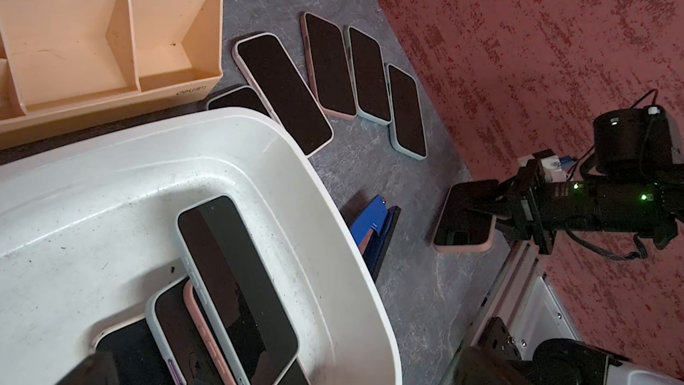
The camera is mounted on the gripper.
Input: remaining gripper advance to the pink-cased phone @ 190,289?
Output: 0.143 m
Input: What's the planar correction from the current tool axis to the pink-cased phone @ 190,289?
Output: 0.075 m to the left, then 0.118 m down
